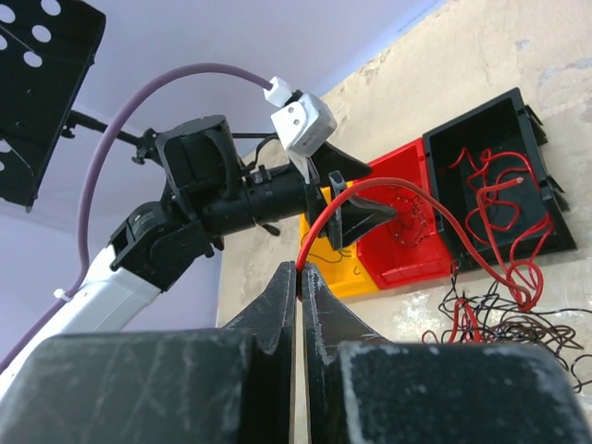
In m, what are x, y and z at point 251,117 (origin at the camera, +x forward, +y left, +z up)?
(0.923, 0.132, 0.278)

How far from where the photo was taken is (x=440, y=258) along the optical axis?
0.45 metres

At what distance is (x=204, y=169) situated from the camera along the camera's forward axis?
32.9 cm

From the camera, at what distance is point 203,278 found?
0.97 meters

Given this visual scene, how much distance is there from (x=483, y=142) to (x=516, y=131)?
0.129ft

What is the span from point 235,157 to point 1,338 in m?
0.65

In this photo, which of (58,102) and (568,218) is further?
(58,102)

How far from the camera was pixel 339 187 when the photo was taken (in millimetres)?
327

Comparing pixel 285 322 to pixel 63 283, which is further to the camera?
pixel 63 283

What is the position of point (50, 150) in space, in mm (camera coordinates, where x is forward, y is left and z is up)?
(613, 431, 132)

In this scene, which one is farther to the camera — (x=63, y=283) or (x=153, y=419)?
(x=63, y=283)

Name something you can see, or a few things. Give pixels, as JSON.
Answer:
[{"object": "red strand", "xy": [387, 181]}]

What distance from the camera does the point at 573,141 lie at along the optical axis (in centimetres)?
41.2

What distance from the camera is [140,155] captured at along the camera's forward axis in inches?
27.88

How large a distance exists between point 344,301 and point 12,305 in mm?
632

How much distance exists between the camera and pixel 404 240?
0.54 metres

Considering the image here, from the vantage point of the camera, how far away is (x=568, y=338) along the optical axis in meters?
0.37

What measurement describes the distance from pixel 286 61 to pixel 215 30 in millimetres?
154
